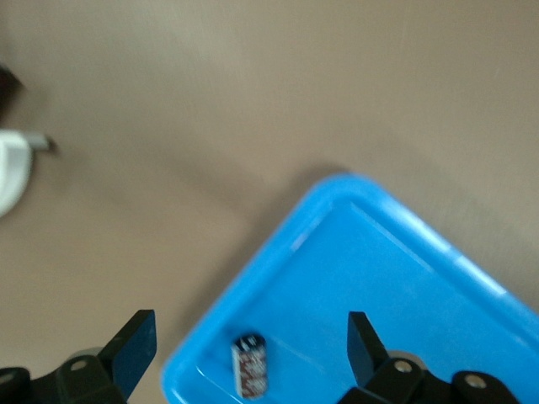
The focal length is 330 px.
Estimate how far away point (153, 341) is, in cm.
15.0
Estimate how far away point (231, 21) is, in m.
0.252
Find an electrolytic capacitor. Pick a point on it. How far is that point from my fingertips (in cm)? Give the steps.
Where the fingertips would meet: at (251, 328), depth ≈ 16.4 cm
Electrolytic capacitor: at (249, 347), depth ≈ 28.0 cm
Forward = object depth − fingertip depth = 28.0 − 16.4 = 11.6 cm
Right of the fingertips ≈ -0.9 cm
Down from the fingertips ≈ 6.0 cm
Distance = √(forward² + right² + down²) = √(11.6² + (-0.9)² + 6.0²) = 13.1 cm
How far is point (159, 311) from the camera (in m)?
0.305
